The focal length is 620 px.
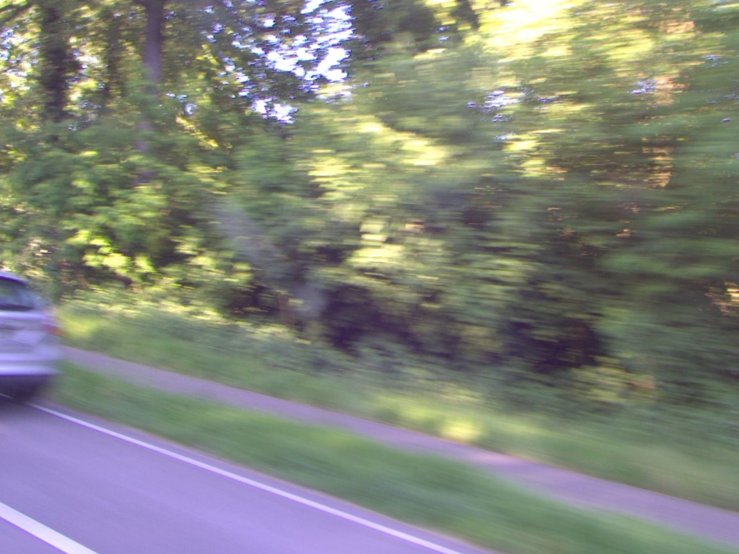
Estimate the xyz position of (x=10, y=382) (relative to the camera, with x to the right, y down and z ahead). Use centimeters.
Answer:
(-349, 99, 602)

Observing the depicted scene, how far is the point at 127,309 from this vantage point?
15309 mm

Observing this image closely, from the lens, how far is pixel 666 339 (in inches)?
374

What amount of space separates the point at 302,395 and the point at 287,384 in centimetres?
59

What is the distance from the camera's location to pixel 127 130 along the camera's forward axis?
59.1 feet

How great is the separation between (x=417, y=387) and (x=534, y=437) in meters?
2.71

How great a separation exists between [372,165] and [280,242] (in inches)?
105

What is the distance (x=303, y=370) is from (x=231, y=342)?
2.33 meters

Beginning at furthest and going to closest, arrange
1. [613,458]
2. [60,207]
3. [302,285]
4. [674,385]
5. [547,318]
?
1. [60,207]
2. [302,285]
3. [547,318]
4. [674,385]
5. [613,458]

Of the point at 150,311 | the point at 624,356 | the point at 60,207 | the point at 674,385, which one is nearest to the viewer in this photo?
the point at 624,356

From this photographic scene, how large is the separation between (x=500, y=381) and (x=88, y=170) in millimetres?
11964

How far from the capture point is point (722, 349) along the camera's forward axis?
30.3 feet

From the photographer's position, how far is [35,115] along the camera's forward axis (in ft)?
73.9

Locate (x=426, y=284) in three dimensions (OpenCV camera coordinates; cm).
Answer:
(95, 13, 1025)

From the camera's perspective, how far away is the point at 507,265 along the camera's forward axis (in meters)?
9.45

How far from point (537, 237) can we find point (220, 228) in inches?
275

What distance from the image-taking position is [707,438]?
797 centimetres

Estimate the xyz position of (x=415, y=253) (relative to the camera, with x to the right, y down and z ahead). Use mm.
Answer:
(805, -391, 10885)

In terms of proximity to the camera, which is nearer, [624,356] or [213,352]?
[624,356]

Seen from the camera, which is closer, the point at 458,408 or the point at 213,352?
the point at 458,408

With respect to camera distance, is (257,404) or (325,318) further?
(325,318)

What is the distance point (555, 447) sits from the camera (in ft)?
26.9

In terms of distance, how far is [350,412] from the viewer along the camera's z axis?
9620 mm
